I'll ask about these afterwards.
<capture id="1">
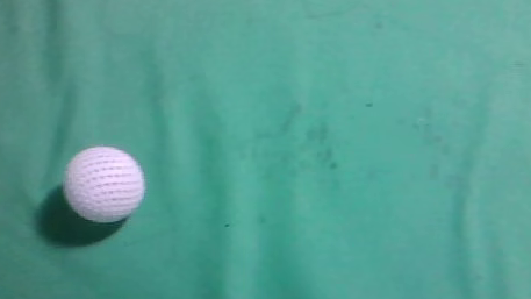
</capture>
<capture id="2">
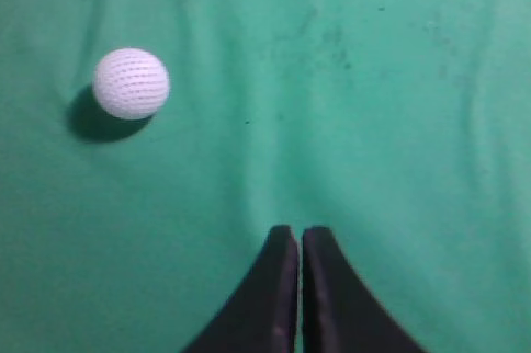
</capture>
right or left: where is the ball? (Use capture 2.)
Left.
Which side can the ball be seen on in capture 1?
Left.
